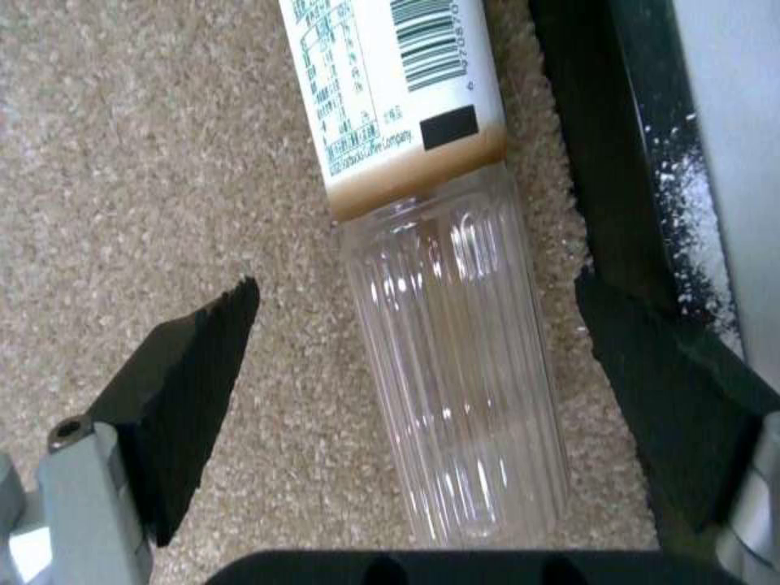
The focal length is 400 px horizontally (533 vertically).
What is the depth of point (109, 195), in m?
0.155
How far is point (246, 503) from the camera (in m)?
0.175
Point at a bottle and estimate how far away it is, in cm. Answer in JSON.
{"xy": [399, 84], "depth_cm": 9.0}
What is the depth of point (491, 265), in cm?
10.8
